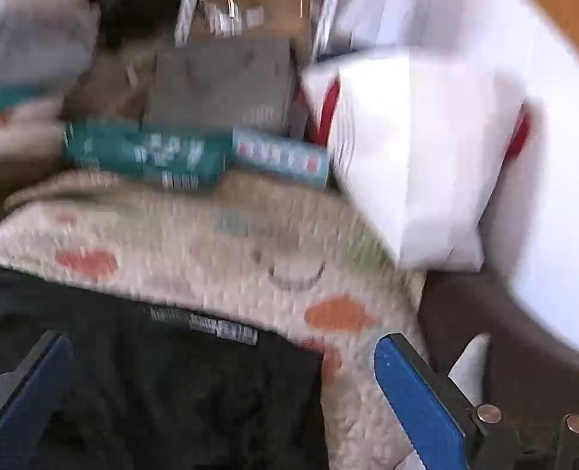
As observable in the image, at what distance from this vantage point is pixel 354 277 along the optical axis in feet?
1.975

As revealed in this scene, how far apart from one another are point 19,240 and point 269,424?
1.452 ft

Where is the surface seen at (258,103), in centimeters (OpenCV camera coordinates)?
(-6.2, -29.4, 77.9)

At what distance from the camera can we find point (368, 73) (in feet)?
1.860

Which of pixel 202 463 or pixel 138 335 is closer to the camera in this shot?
pixel 202 463

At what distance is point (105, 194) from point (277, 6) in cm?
77.3

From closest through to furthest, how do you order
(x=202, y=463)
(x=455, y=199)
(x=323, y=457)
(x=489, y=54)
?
(x=202, y=463) < (x=323, y=457) < (x=455, y=199) < (x=489, y=54)

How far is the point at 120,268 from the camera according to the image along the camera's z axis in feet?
1.531

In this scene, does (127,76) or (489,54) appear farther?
(127,76)

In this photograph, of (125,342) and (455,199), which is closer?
(125,342)

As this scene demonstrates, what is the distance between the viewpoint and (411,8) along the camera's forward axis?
135.0 cm

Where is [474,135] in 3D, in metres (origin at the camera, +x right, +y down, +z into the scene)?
(0.292, -0.148, 0.498)

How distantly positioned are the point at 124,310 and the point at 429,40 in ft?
4.348

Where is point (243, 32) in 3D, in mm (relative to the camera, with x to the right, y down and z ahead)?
(-113, -588, 937)

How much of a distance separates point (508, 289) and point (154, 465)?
1.958ft

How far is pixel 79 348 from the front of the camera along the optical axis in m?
0.326

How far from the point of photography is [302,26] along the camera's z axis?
86.4 cm

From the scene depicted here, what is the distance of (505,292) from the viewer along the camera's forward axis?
49.4cm

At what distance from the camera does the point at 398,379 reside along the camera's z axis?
0.322 ft

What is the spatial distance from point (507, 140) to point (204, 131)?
620 mm

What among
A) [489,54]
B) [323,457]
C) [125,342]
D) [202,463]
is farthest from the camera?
[489,54]

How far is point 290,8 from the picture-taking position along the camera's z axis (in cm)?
93.1

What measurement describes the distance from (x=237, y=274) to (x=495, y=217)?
499mm
